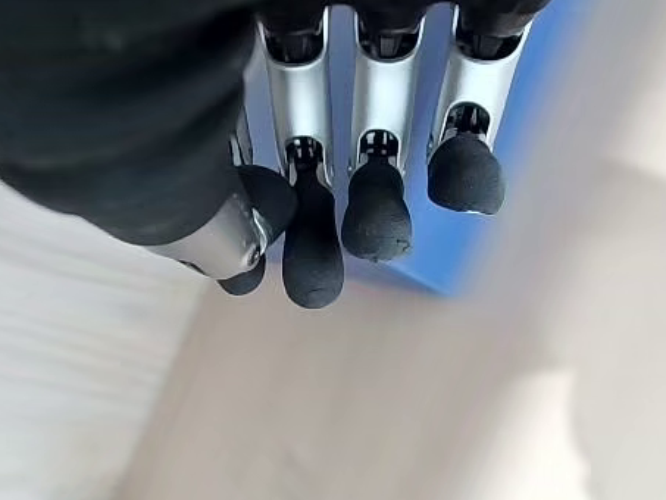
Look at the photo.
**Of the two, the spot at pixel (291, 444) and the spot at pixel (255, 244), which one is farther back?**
spot at pixel (291, 444)

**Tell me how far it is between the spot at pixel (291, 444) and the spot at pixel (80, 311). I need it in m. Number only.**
0.156

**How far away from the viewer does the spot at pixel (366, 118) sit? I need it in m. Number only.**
0.127

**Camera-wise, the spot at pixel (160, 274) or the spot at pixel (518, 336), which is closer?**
spot at pixel (518, 336)

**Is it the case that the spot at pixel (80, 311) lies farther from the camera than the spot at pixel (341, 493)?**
Yes.

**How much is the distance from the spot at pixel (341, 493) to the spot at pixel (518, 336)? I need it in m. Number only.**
0.112

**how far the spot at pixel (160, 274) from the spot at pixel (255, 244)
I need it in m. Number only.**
0.229

